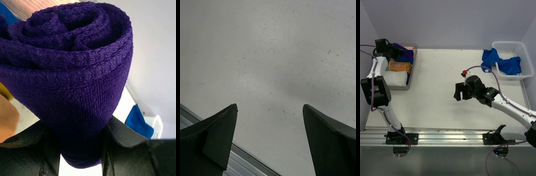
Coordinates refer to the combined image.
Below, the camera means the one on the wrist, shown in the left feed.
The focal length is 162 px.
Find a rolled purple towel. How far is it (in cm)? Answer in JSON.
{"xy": [67, 73], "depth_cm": 5.7}
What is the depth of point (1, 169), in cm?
4.2
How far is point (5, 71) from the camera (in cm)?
6.1
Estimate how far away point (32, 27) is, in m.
0.074
